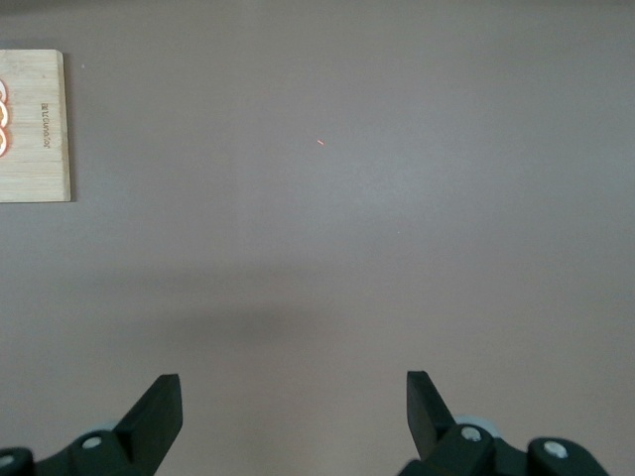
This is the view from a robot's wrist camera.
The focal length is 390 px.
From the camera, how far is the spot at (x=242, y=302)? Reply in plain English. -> The distance from the camera to the spot at (x=242, y=302) comes out to 63.9 cm.
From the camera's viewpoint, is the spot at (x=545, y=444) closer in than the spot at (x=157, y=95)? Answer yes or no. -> Yes
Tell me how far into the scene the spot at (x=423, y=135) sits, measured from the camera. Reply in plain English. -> The z-distance from the camera to the spot at (x=423, y=135) is 62.3 cm.
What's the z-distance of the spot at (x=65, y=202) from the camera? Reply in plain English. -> Measured from the camera, the spot at (x=65, y=202) is 62.6 cm away.
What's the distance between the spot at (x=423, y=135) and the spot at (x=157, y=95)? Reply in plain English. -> A straight line from the spot at (x=423, y=135) to the spot at (x=157, y=95) would be 43.5 cm long.
